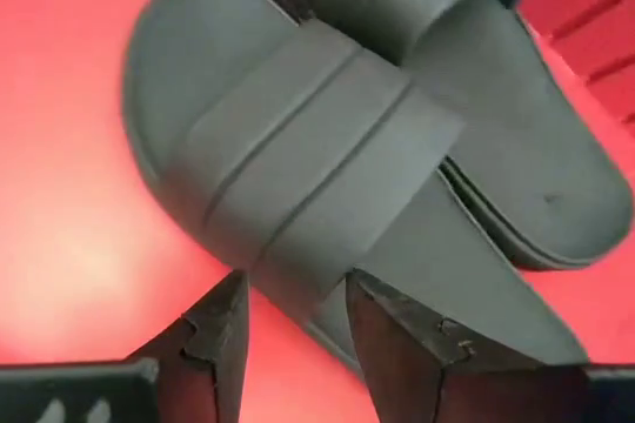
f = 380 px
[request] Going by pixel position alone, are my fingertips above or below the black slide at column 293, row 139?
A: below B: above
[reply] A
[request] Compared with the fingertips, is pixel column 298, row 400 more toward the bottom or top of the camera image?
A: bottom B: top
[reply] A
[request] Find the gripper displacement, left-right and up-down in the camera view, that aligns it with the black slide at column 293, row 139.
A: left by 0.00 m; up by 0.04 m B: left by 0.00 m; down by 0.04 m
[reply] A
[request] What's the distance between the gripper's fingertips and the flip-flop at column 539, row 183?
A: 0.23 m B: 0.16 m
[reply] B
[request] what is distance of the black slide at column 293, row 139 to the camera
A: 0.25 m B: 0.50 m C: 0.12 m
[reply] C
